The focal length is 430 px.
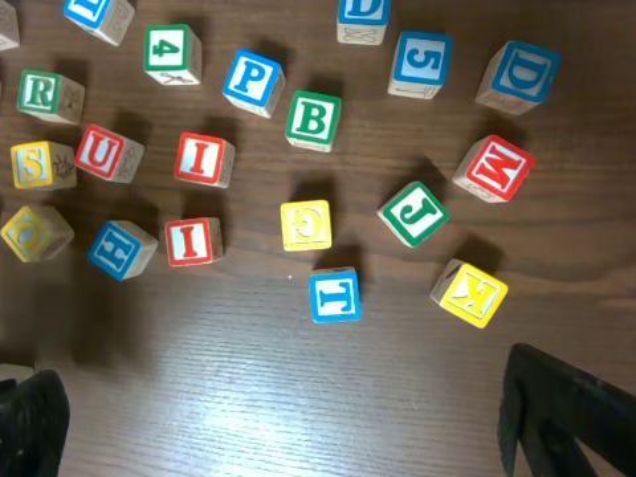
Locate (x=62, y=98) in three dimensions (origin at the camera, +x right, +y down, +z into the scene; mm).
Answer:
(-177, -97, 279)

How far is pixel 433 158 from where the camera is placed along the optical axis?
0.294 meters

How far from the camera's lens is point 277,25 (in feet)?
0.966

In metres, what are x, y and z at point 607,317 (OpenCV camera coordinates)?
(0.184, 0.050, 0.295)

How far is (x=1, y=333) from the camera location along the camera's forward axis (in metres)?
0.315

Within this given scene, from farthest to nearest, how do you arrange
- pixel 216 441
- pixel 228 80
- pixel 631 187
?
pixel 216 441 > pixel 631 187 > pixel 228 80

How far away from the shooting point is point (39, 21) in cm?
30.1

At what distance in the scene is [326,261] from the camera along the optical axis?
0.301 meters

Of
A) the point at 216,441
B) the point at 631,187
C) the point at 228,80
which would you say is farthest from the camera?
the point at 216,441

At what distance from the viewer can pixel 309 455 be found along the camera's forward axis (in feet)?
1.013

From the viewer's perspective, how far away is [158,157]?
0.992ft

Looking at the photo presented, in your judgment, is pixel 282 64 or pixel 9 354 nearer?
pixel 282 64

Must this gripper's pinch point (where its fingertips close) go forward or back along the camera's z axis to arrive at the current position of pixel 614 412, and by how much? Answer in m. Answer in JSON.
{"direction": "back", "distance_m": 0.024}

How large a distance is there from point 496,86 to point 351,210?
0.112m

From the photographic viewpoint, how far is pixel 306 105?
0.266m

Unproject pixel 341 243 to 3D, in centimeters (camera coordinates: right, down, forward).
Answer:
(1.5, 0.3, 30.0)

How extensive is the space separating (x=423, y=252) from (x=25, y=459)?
0.256 metres

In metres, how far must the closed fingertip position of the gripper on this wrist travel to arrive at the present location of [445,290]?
0.197

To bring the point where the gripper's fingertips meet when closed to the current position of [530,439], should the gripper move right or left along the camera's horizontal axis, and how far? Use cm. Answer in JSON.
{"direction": "right", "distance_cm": 5.3}

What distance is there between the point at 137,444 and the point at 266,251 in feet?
0.593

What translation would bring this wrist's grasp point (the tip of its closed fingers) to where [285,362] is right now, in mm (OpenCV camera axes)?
(-13, 54, 211)

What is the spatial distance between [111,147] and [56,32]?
4.53 inches

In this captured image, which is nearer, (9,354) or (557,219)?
(557,219)

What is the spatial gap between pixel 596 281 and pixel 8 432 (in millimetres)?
322

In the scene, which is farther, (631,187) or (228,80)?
(631,187)

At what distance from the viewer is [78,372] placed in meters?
0.314

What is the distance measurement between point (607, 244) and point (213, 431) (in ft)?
0.968
